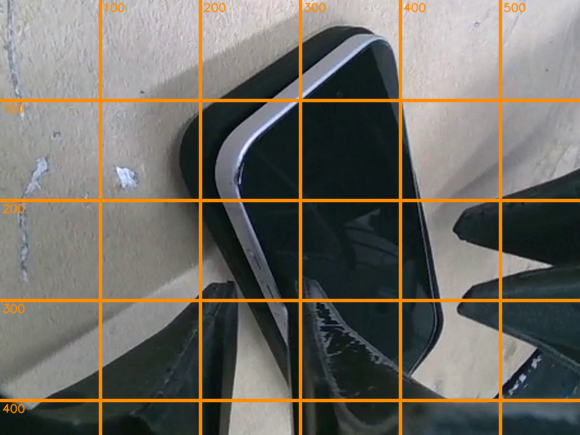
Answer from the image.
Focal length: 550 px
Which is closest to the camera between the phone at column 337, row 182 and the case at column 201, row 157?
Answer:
case
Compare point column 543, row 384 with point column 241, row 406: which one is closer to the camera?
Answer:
point column 241, row 406
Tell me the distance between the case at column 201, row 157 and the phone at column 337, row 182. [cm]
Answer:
4.5
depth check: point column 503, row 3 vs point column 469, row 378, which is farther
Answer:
point column 469, row 378
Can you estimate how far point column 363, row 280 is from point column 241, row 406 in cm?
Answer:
6.2
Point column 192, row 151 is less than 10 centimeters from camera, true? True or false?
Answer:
False.
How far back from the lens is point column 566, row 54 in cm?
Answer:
26.7
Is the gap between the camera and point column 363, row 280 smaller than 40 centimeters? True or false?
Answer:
True.
